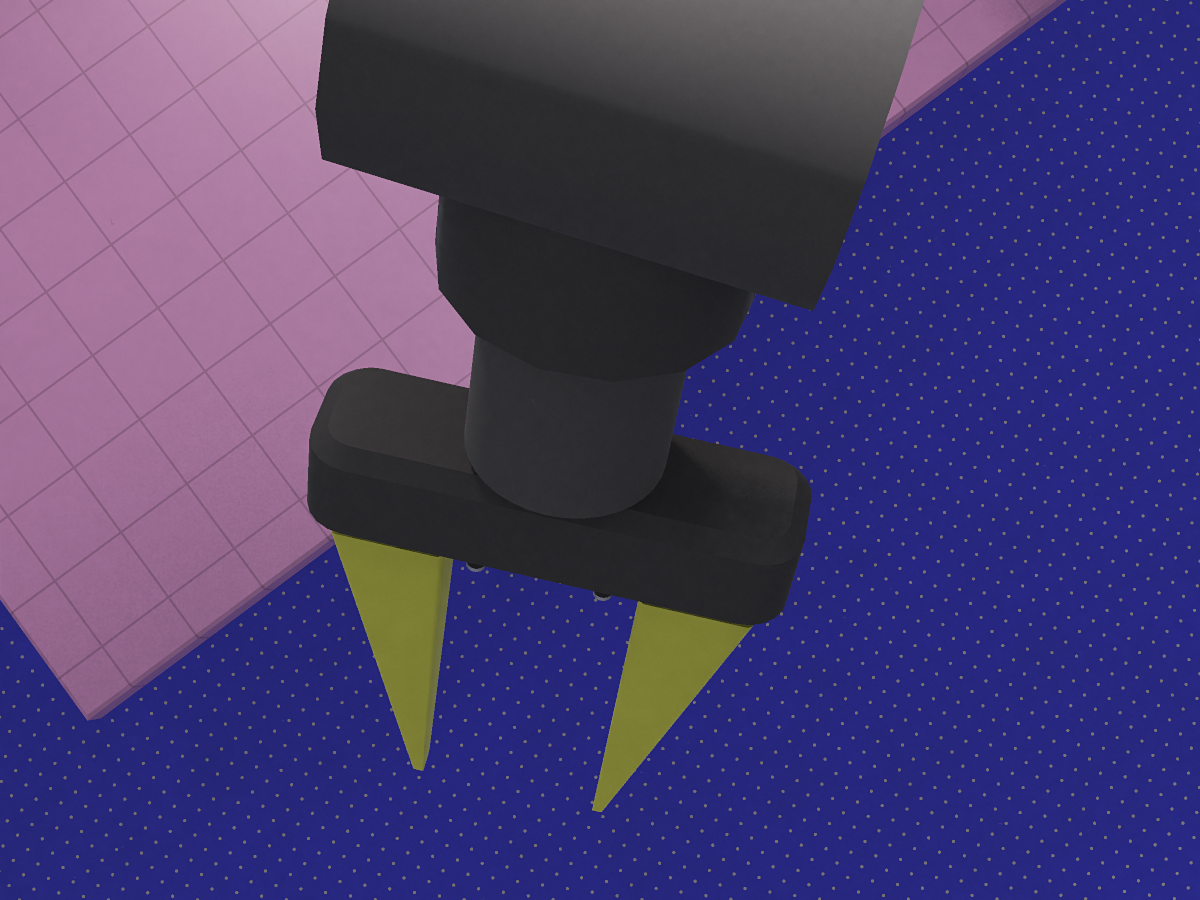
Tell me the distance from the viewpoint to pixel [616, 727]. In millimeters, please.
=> 567 millimeters.
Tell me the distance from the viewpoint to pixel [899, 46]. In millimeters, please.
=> 363 millimeters.
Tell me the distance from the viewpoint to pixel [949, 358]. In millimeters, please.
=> 1645 millimeters.
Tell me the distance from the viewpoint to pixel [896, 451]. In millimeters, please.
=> 1638 millimeters.
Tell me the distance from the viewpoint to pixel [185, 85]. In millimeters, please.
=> 989 millimeters.
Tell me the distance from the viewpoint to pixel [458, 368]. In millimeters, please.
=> 976 millimeters.
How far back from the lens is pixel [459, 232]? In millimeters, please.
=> 431 millimeters.
